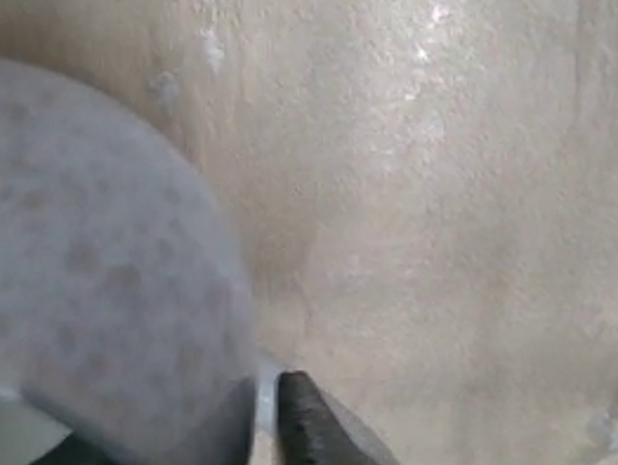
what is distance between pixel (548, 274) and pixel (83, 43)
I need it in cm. 11.1
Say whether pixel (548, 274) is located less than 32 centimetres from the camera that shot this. yes
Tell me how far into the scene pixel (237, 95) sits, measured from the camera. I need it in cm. 17.3
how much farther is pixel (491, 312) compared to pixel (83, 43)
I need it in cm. 4.5
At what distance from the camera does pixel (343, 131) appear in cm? 18.0
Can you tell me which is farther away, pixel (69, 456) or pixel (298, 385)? pixel (298, 385)
